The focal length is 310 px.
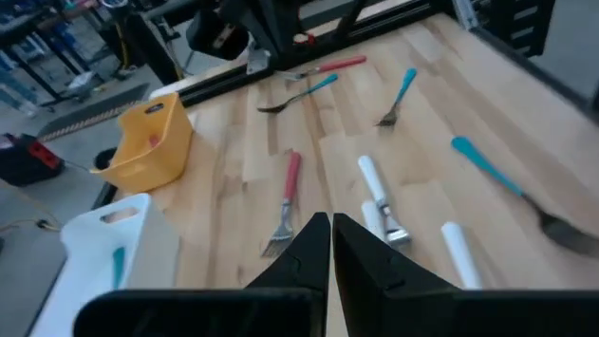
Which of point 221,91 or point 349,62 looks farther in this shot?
point 221,91

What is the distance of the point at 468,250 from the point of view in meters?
0.296

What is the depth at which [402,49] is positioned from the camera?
1.966 feet

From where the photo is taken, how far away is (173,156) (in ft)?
1.740

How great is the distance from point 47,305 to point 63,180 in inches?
109.21

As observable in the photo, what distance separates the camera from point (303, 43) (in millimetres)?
708

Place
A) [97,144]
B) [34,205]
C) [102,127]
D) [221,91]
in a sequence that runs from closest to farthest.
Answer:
[221,91], [34,205], [97,144], [102,127]

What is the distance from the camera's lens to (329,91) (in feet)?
1.908

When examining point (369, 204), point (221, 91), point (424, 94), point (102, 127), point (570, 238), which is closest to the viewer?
point (570, 238)

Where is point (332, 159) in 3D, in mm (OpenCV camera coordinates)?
(49, -12, 451)

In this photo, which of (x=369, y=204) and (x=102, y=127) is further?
(x=102, y=127)

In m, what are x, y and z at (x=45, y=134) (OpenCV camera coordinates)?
(-2.839, -0.382, 3.427)

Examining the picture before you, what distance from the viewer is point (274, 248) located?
37.8cm

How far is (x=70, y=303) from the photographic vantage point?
0.384 m

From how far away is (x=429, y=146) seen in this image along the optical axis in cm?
40.6

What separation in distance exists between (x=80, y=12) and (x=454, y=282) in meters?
4.946

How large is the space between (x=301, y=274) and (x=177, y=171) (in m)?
0.528

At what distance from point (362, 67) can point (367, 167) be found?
0.906 ft

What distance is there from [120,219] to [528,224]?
49.9 cm

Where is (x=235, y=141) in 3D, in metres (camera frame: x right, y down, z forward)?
(-0.118, -0.049, 0.573)

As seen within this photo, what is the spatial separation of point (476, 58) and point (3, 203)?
3552 mm

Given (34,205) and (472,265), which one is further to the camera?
(34,205)

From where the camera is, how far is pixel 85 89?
384.5 cm
